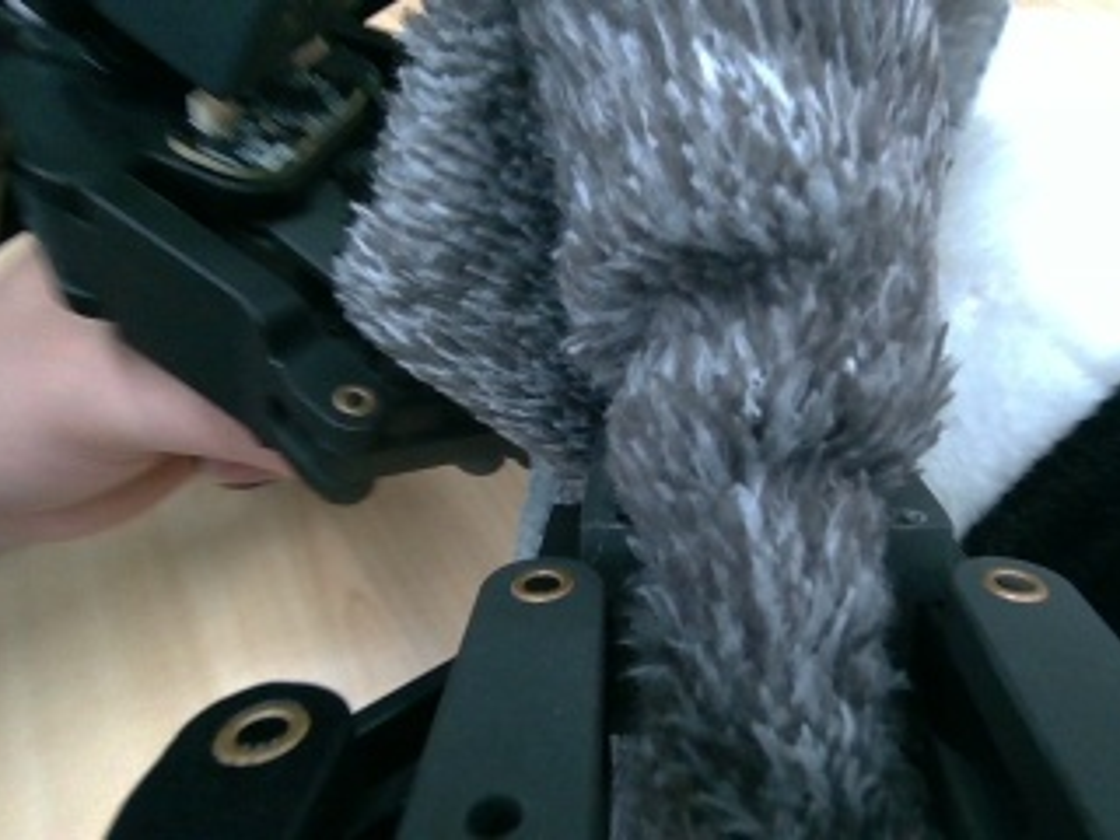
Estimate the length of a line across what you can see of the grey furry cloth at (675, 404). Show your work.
Physical size ≈ 5.9 cm
Opposite edges: (424, 380), (936, 430)
Size in pixels = √((936 − 424)² + (430 − 380)²) = 514 px
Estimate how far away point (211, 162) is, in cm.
11.8
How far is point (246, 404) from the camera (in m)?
0.119
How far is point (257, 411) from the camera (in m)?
0.118
